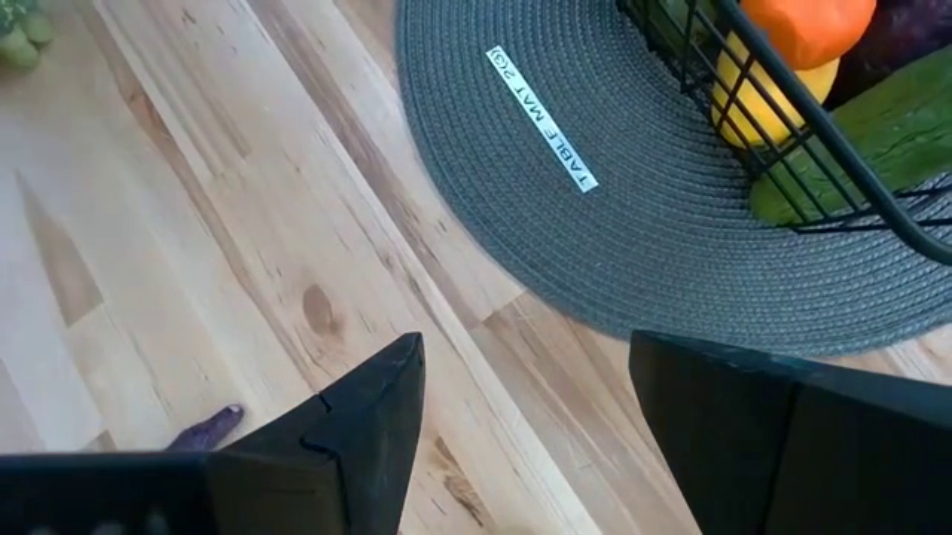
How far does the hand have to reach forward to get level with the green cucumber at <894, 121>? ~0.092 metres.
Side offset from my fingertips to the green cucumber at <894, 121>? Right 0.143 metres.
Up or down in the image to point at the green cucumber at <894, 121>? Up.
